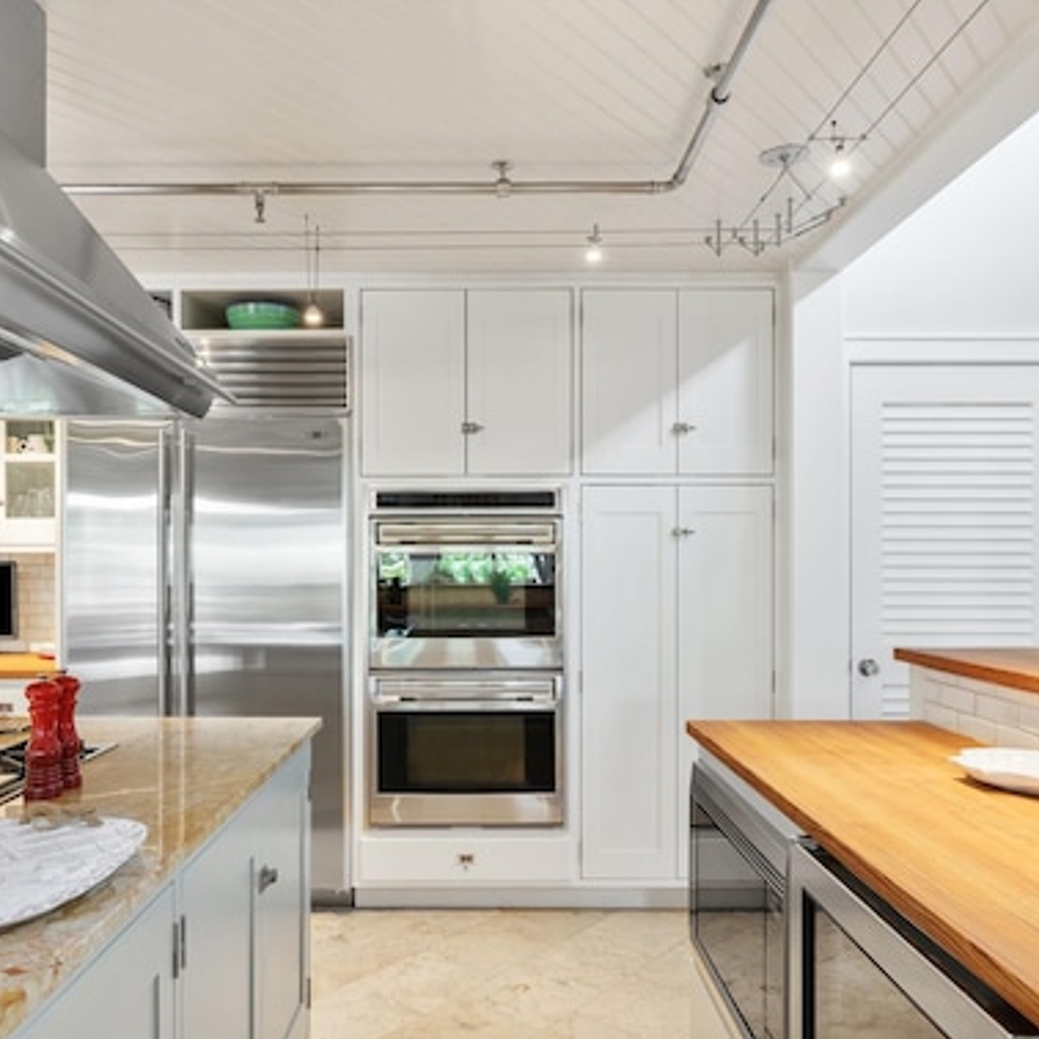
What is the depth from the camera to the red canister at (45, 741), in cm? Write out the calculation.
Edge pixels: (43, 679), (42, 801)
Real size parallel to the image plane ≈ 22.5 cm
Apparent size = sqrt((43 - 42)^2 + (801 - 679)^2) = 122 px
Focal length ≈ 880 px
Distance = focal length * real size / apparent size = 880 * 22.5 / 122 = 162.3 cm
